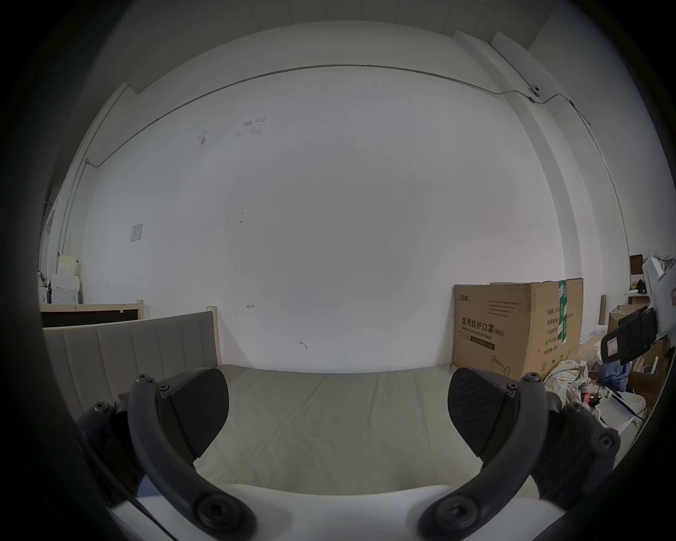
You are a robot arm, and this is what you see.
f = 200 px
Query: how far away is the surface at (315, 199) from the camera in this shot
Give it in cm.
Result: 117.2 centimeters.
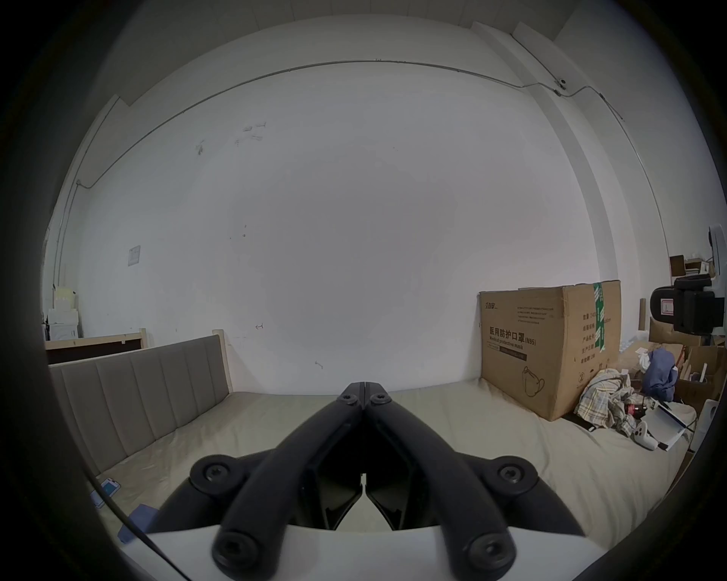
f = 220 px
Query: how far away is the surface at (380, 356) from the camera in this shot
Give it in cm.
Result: 109.6 centimeters.
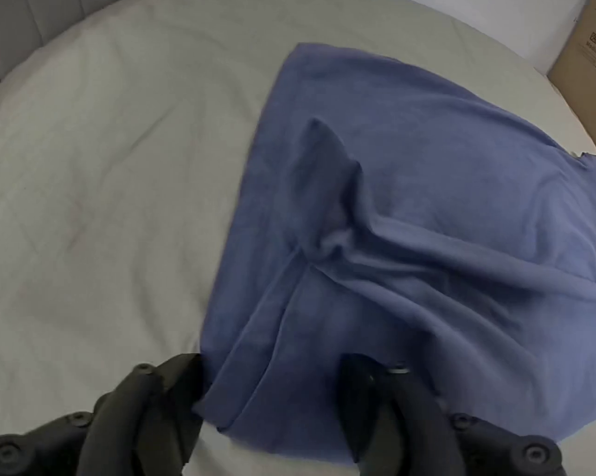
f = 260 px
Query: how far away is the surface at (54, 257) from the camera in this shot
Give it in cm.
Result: 10.8 centimeters.
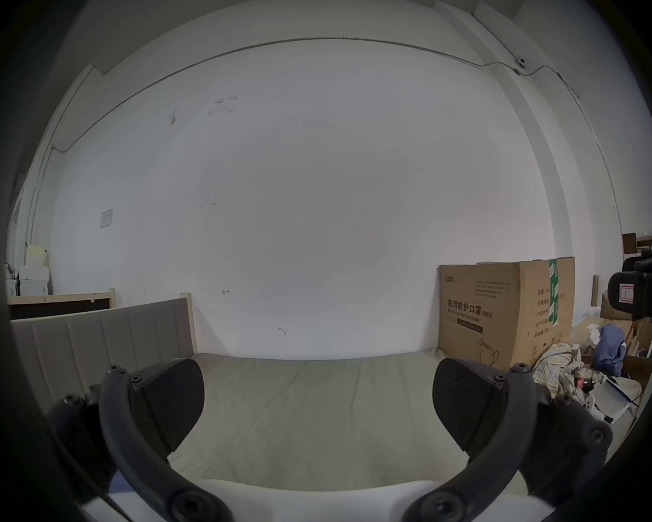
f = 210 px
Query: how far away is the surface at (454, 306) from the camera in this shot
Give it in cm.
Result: 94.0 centimeters.
